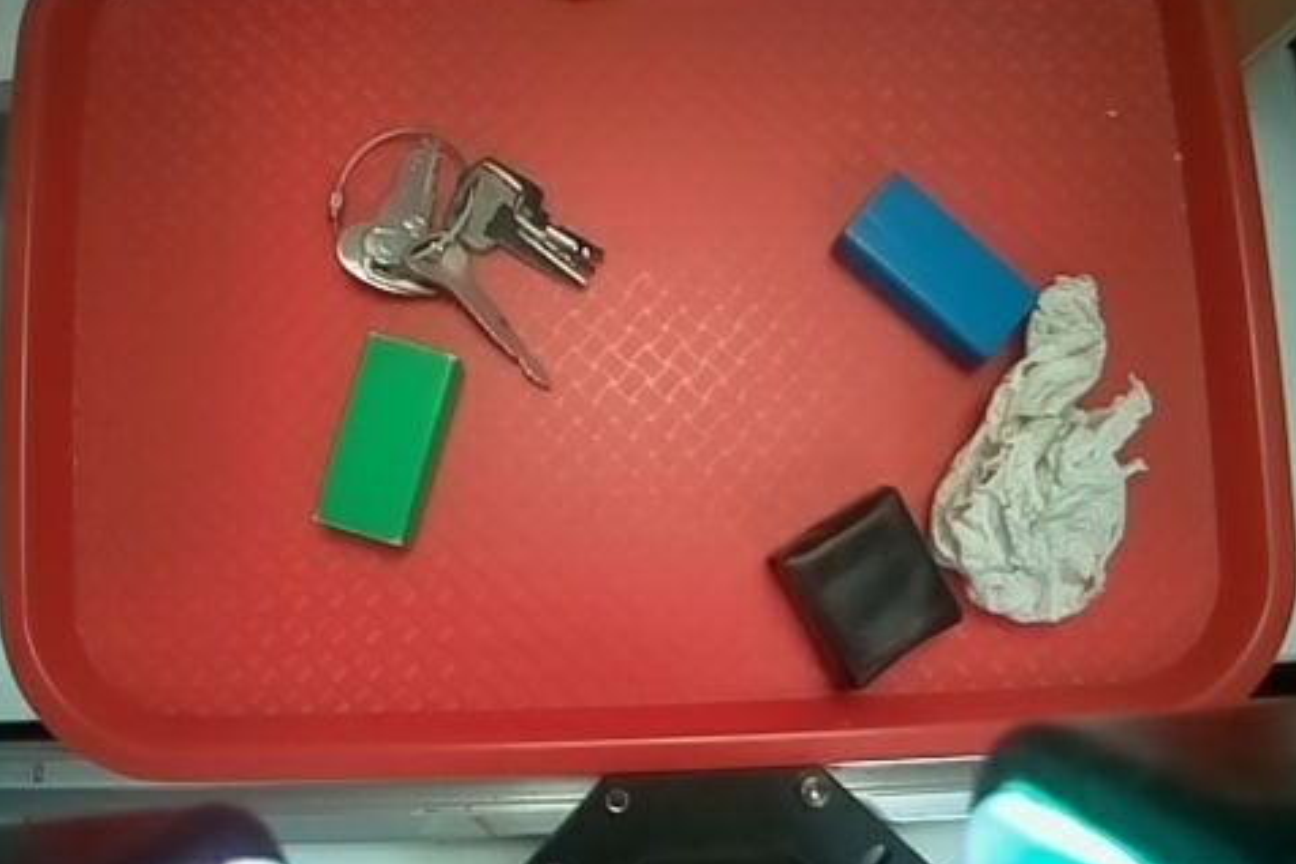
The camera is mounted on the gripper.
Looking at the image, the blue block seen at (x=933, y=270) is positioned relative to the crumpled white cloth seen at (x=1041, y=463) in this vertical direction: up.
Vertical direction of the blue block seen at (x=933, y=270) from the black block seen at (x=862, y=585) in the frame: up
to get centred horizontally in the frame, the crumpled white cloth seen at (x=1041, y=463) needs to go left.
